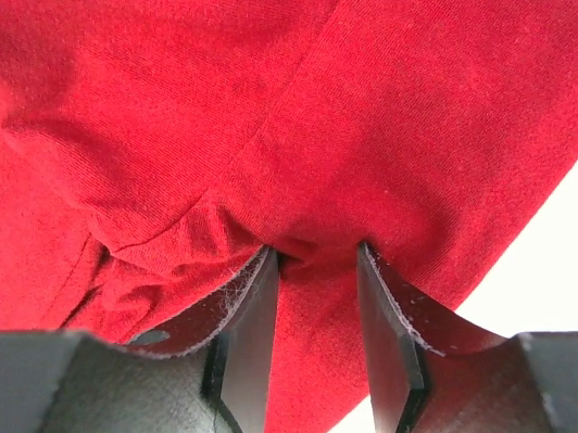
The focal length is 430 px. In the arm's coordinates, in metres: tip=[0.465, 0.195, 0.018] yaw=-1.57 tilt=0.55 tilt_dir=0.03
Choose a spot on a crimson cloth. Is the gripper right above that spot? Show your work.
Crimson cloth: at (196, 100)
Going straight down, the gripper lands at: (317, 255)
Error right in the image ≈ -0.036 m
Error up in the image ≈ 0.054 m
Image right, in the arm's axes = (cos(yaw), sin(yaw)) = (cos(-1.57), sin(-1.57)) = (0.001, -1.000)
Image up, in the arm's axes = (-sin(yaw), cos(yaw)) = (1.000, 0.001)
Move = error right × image right + error up × image up = -0.036 × (0.001, -1.000) + 0.054 × (1.000, 0.001) = (0.054, 0.036) m
New position = tip + move = (0.465, 0.195) + (0.054, 0.036) = (0.519, 0.231) m
Length of the move = √(0.054² + 0.036²) = 0.065 m
Lined up (within 0.02 m)? 0.065 ≥ 0.02, so no
